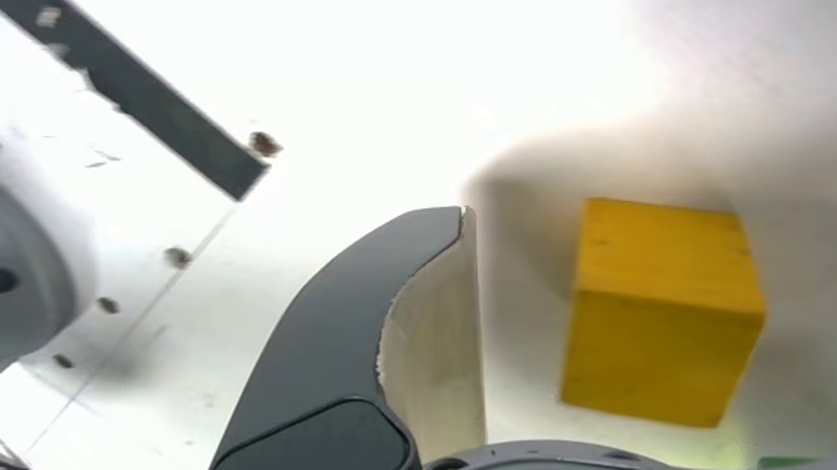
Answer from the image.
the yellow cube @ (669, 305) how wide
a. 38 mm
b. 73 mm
a
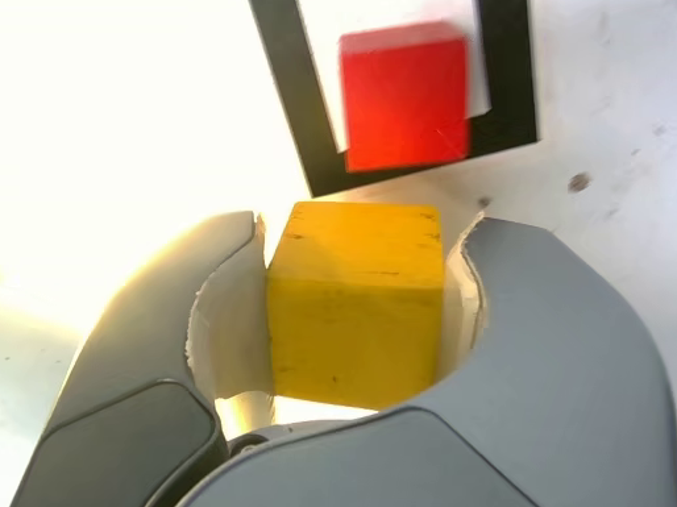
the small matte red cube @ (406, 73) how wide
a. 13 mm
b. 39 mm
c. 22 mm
b
